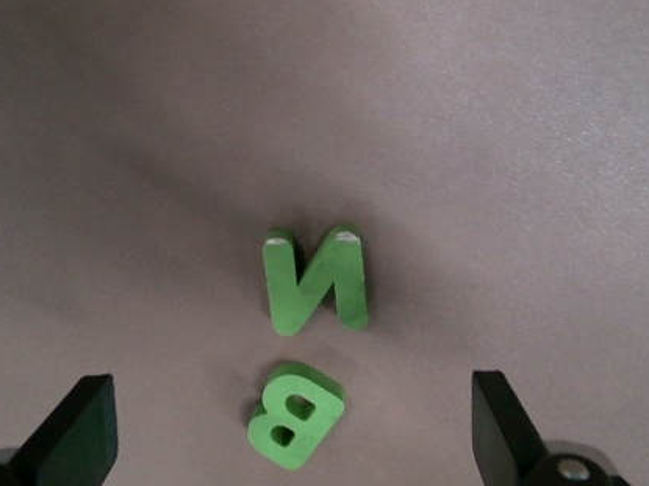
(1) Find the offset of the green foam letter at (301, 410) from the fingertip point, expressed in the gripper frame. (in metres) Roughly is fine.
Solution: right 0.00, down 0.02 and forward 0.03
